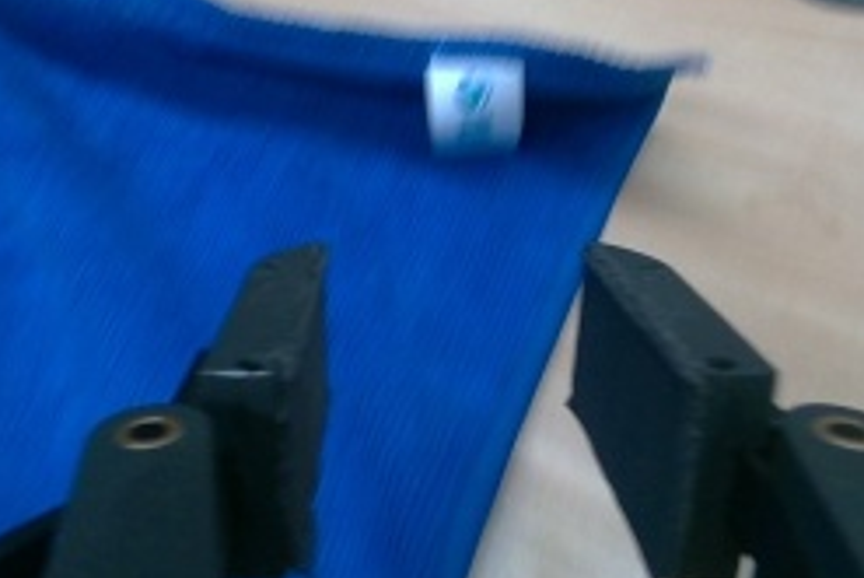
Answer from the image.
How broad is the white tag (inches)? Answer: 0.9 inches
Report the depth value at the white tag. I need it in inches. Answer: 6.8 inches
